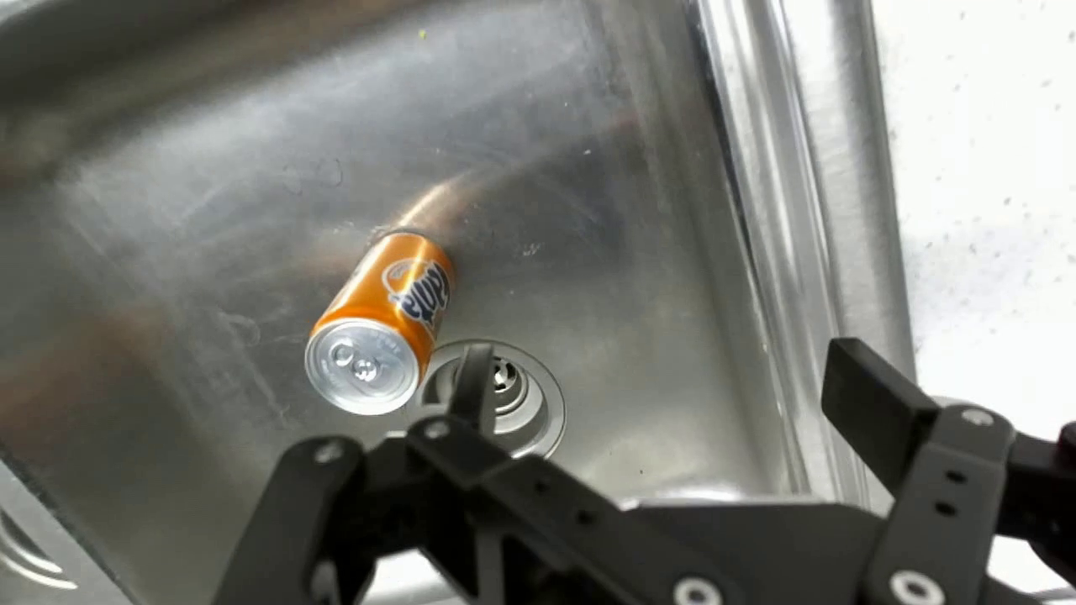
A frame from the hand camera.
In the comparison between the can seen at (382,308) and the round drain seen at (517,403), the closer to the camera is the can.
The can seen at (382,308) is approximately 5.4 centimeters in width.
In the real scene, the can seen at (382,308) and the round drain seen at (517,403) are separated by 18.5 centimeters, point to point.
